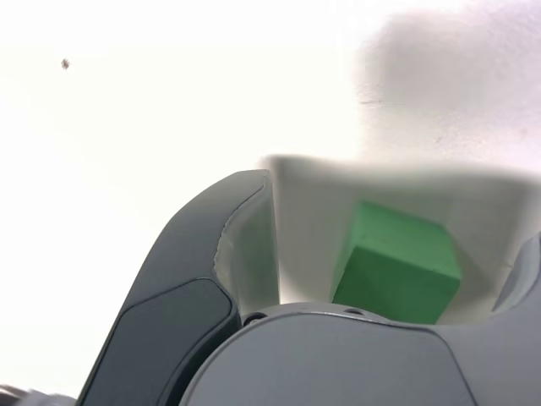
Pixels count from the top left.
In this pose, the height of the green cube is 1.6 inches.
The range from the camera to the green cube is 4.9 inches.
